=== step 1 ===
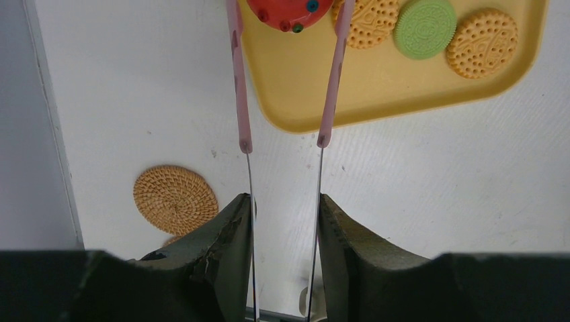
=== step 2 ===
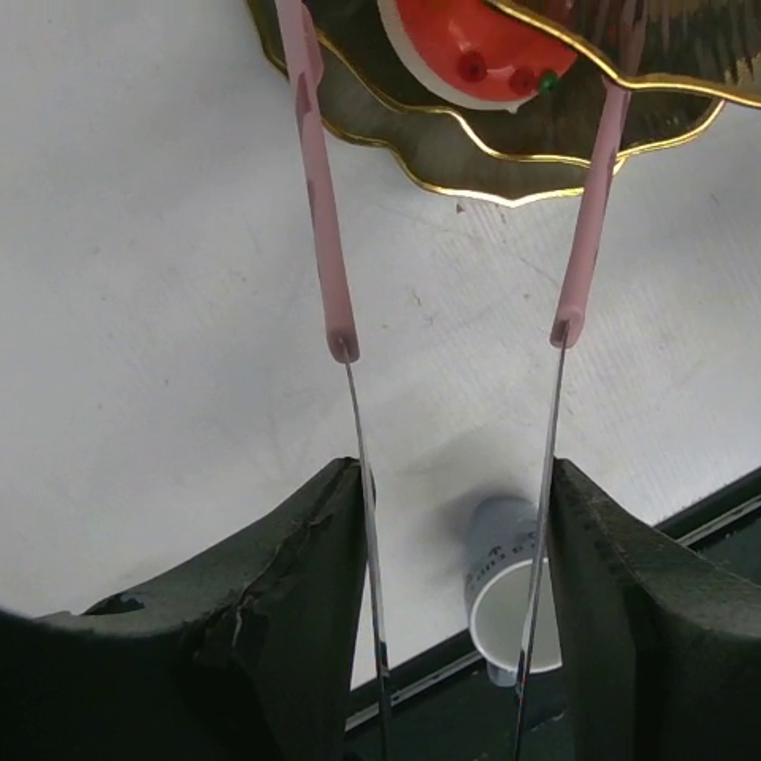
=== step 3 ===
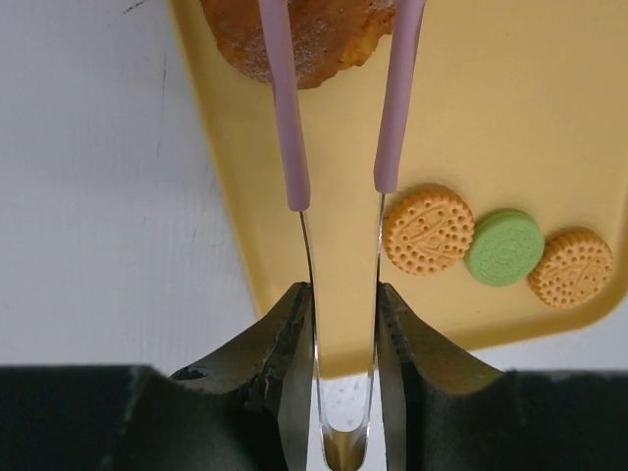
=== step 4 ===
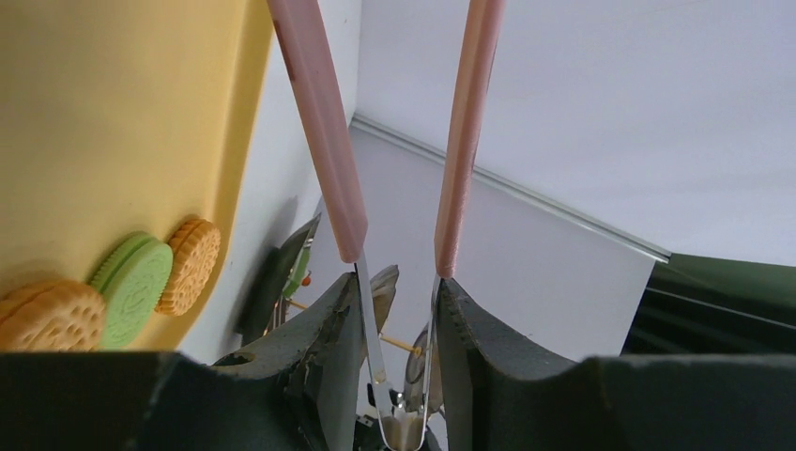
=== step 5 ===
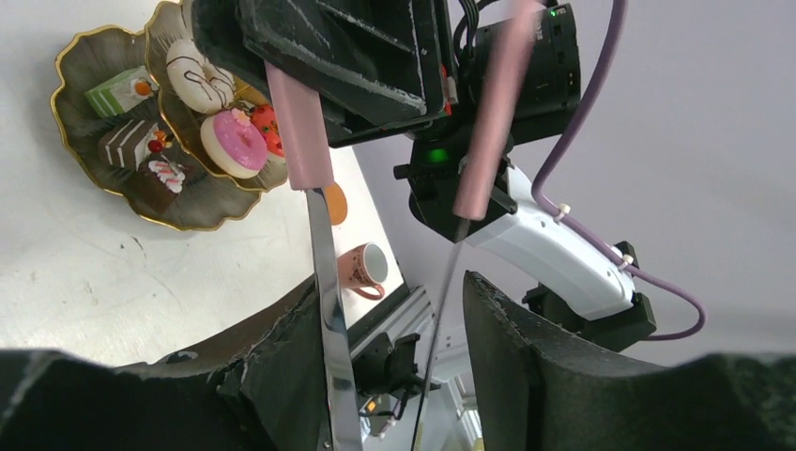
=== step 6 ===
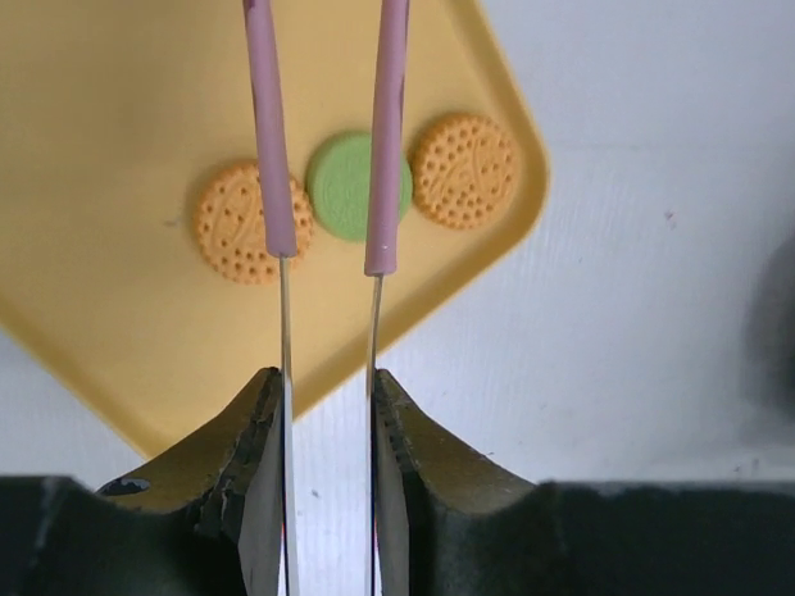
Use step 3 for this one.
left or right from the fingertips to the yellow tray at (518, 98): right
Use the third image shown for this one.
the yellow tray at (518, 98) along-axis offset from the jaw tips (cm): 10.2
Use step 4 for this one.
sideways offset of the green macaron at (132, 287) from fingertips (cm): left 9.8
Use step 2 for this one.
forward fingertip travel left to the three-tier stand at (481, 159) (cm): 20.8
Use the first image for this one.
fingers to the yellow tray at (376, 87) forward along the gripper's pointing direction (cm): 13.1
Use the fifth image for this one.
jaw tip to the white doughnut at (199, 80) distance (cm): 32.0
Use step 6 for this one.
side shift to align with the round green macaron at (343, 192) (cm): right 0.4
